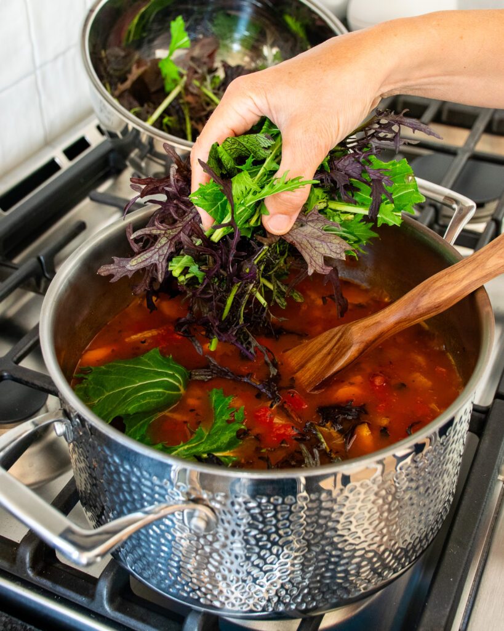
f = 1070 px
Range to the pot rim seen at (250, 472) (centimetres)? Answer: About 53.8 cm.
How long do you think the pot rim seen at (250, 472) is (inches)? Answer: Somewhere around 9.3 in.
